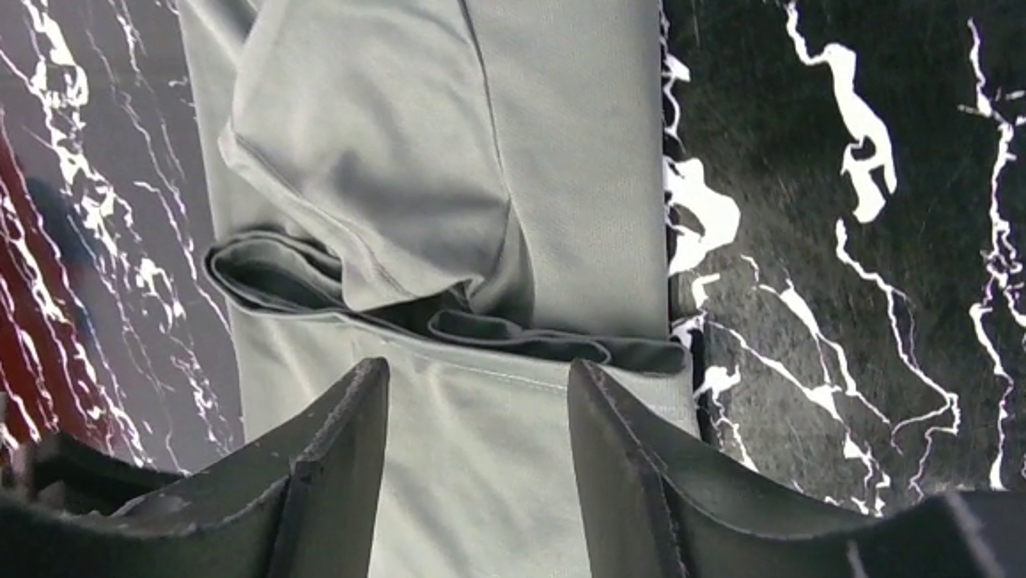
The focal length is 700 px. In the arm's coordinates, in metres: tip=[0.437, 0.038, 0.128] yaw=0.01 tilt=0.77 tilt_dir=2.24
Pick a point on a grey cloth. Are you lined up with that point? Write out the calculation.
Grey cloth: pixel (419, 31)
Spot straight below the gripper: (646, 259)
Error right in the image ≈ -0.091 m
Error up in the image ≈ 0.080 m
Image right, in the arm's axes = (cos(yaw), sin(yaw)) = (cos(0.01), sin(0.01)) = (1.000, 0.010)
Image up, in the arm's axes = (-sin(yaw), cos(yaw)) = (-0.010, 1.000)
Move = error right × image right + error up × image up = -0.091 × (1.000, 0.010) + 0.080 × (-0.010, 1.000) = (-0.092, 0.079) m
Target = tip + move = (0.437, 0.038) + (-0.092, 0.079) = (0.345, 0.117) m
Distance to move = √((-0.092)² + 0.079²) = 0.121 m
Lined up (within 0.02 m)? 0.121 ≥ 0.02, so no
